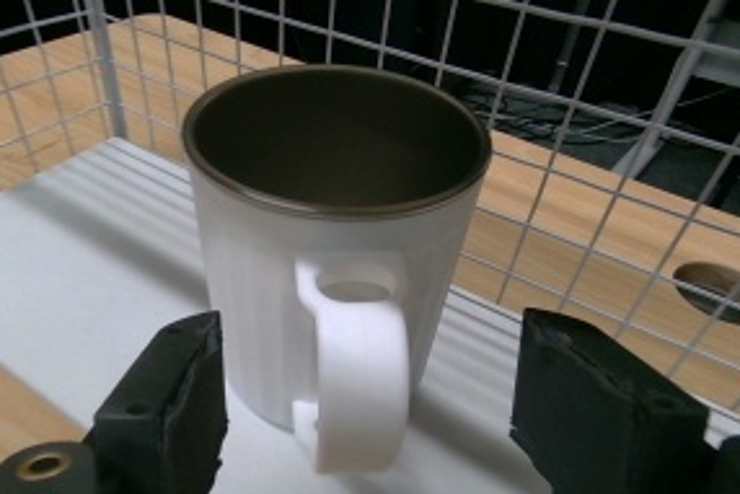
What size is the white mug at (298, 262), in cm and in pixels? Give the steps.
Actual size ≈ 12.4 cm
Edges: (254, 407), (359, 69)
Apparent size = √((359 − 254)² + (407 − 69)²) = 354 px
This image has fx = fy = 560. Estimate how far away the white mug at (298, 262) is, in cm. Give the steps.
Depth = focal length × actual size / apparent size = 560 × 12.4 / 354 = 19.6 cm
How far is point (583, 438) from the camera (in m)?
0.080
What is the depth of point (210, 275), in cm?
17.3
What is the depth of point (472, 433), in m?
0.210
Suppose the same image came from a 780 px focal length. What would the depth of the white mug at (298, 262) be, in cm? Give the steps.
Depth = focal length × actual size / apparent size = 780 × 12.4 / 354 = 27.3 cm
